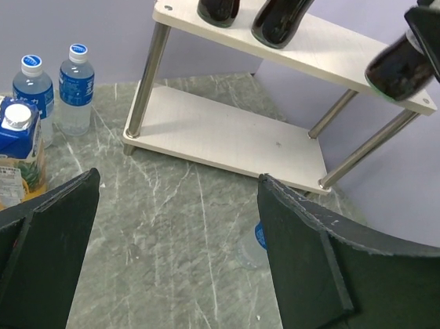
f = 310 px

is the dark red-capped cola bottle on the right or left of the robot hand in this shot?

right

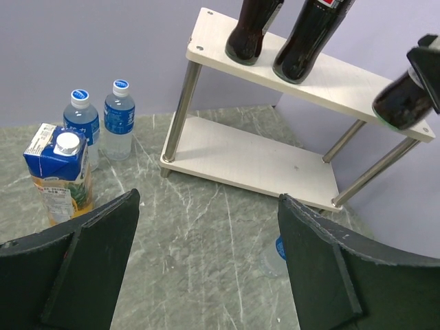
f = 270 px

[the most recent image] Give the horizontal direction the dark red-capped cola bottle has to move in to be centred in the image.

left

